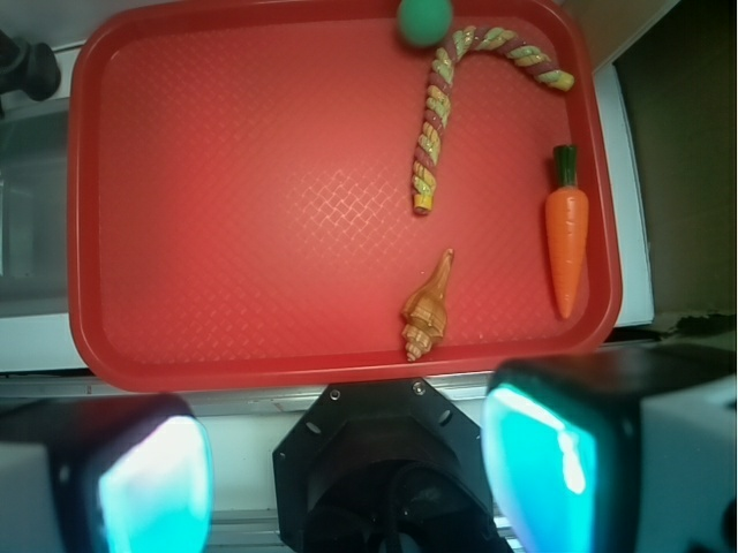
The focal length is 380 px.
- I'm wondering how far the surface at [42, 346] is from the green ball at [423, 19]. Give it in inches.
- Estimated: 15.9 inches.
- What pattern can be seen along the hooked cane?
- It has twisted, rope-like stripes spiralling along its length.
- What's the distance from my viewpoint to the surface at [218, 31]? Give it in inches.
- The camera is 12.1 inches from the surface at [218, 31].
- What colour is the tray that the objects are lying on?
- Red
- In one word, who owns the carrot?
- Can't tell; the photo doesn't show who owns it.
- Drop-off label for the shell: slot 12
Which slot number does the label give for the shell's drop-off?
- Slot 12
